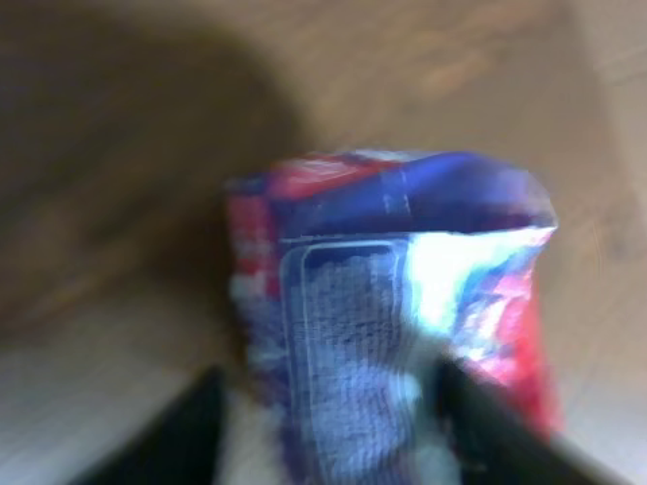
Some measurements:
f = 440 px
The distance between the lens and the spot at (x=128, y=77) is 16.8 centimetres.
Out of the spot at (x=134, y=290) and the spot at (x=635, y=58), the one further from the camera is the spot at (x=635, y=58).
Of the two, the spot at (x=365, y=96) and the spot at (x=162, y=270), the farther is the spot at (x=365, y=96).
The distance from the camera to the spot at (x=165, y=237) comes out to 16.9 centimetres.
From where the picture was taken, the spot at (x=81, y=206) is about 15.4 centimetres away.
